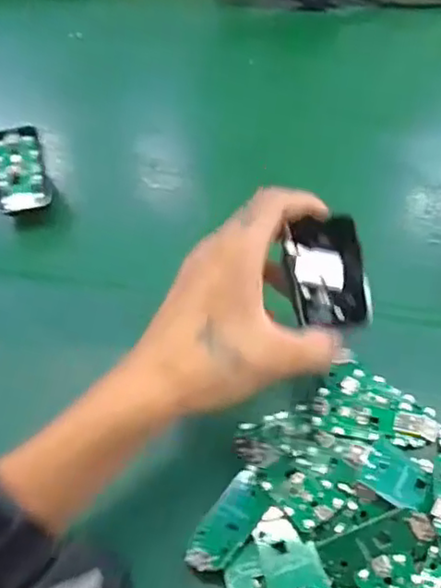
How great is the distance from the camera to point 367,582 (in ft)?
1.050

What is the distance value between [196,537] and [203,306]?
5.36 inches

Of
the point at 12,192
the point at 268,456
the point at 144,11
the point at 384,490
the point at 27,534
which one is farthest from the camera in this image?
the point at 144,11

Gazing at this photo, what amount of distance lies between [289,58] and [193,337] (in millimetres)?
524

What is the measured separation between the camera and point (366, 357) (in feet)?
1.803

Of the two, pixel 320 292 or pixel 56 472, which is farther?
pixel 320 292

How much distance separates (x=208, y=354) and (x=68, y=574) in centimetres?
11.9

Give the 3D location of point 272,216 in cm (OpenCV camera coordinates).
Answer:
(2.8, -3.9, 33.5)

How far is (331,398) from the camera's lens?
1.251 ft

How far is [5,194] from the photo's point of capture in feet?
1.676

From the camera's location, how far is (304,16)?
0.710m

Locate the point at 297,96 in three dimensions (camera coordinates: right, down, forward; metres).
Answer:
(0.092, -0.225, 0.763)

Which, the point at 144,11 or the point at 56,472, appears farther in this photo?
the point at 144,11

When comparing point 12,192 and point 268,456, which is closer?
point 268,456

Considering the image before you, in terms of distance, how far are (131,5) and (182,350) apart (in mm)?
721

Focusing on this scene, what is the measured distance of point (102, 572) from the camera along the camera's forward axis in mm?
271

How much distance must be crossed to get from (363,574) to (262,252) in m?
0.182

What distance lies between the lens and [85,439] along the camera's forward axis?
28.9 cm

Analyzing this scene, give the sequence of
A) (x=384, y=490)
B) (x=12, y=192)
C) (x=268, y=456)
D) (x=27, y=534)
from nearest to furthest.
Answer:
(x=27, y=534)
(x=384, y=490)
(x=268, y=456)
(x=12, y=192)

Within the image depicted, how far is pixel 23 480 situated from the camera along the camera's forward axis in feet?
0.940

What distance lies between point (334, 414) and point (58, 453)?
169 mm

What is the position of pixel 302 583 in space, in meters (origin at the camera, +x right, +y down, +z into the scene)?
(0.044, 0.156, 0.318)

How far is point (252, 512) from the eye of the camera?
34.7 cm
